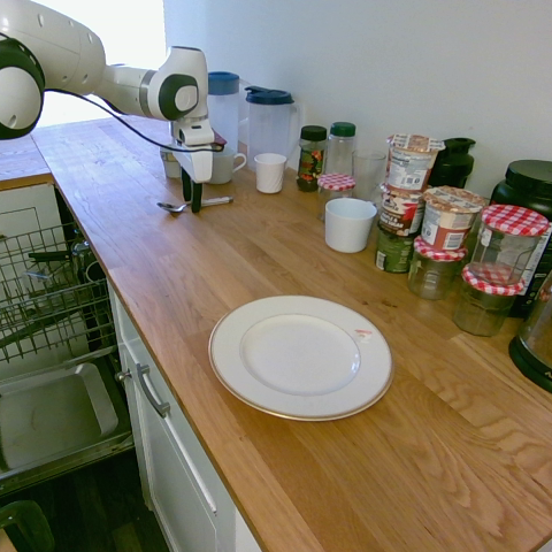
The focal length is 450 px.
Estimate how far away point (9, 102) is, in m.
0.503
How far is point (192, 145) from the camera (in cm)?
91.9
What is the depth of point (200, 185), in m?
1.001
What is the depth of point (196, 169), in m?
0.935
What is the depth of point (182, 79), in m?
0.839
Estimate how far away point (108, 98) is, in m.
0.869
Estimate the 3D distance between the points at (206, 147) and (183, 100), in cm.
11.1
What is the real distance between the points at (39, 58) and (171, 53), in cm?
34.8
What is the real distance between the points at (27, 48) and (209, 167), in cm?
45.4
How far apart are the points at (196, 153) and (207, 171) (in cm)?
4.6
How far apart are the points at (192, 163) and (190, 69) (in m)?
0.179
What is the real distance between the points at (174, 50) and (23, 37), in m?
0.373
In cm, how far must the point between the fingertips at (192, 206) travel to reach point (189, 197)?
4.0
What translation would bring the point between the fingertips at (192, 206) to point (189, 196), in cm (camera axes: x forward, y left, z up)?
2.6, 1.1, 3.0
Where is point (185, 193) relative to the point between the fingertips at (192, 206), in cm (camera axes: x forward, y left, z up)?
1.9, 1.9, 3.5
